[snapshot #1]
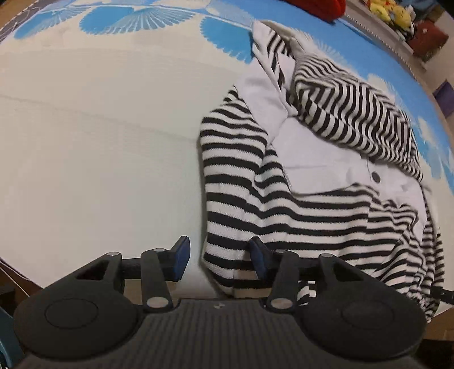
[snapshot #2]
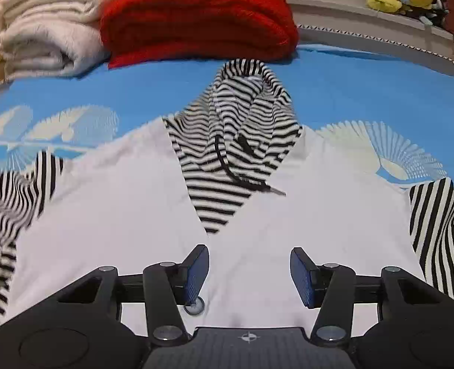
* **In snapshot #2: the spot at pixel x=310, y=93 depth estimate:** 51.6 cm
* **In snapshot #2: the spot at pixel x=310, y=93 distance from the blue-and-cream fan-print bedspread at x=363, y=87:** 12.3 cm
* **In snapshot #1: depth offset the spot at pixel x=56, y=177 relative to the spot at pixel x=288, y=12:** -32.0 cm
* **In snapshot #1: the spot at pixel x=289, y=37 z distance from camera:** 33.9 cm
